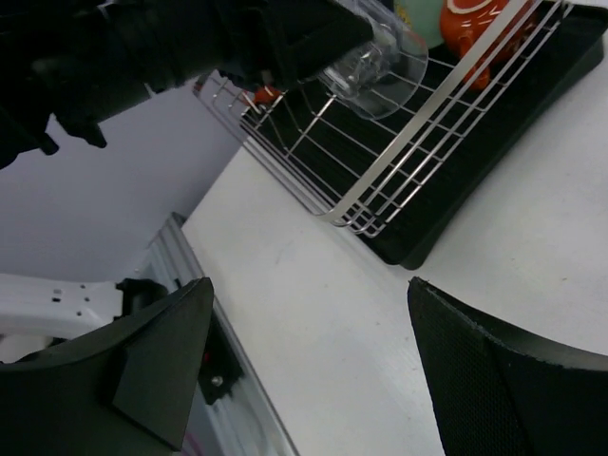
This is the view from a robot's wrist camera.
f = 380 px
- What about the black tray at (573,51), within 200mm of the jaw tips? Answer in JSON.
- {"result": false}
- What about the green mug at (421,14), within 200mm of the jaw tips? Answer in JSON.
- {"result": false}
